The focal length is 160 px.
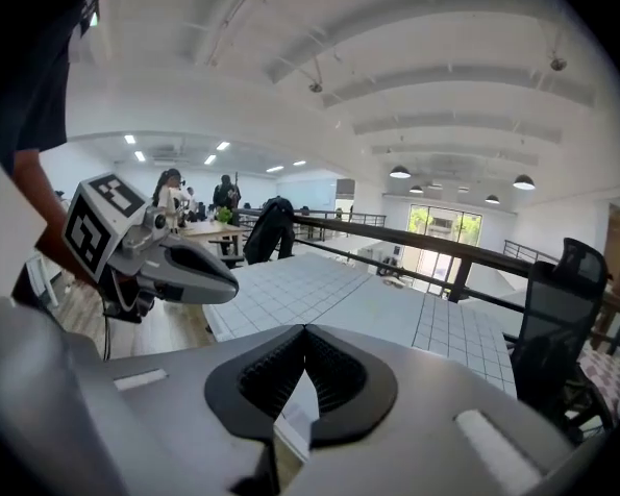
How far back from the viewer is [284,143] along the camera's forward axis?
3035 millimetres

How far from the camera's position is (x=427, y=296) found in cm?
64.2

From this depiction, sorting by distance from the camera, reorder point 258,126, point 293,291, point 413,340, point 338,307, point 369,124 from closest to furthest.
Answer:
point 413,340 < point 338,307 < point 293,291 < point 258,126 < point 369,124

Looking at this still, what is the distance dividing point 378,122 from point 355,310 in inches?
191.66

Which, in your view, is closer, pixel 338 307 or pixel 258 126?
pixel 338 307

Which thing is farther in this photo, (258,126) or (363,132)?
(363,132)

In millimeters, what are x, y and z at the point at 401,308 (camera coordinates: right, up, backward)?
(365, -242, -554)

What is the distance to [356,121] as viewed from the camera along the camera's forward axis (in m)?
3.500

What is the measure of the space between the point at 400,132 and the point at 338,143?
70.87 inches

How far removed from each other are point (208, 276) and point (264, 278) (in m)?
0.592

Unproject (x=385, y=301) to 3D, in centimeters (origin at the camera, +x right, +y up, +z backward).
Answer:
(31.4, -22.4, -60.4)

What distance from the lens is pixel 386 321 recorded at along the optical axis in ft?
1.588

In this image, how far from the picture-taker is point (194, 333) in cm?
107.5

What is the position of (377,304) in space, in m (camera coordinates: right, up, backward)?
(0.270, -0.226, -0.580)

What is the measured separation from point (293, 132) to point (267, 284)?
364.2cm

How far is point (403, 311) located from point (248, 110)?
12.201 ft

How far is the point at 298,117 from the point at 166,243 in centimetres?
408.9

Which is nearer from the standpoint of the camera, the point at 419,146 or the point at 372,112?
the point at 372,112

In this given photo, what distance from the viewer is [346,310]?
544 mm

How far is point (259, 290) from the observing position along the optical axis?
0.617 metres

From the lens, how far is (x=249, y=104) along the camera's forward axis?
2277mm

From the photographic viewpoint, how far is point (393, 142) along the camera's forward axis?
13.214 feet

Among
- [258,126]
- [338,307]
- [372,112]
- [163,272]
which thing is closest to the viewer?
[163,272]
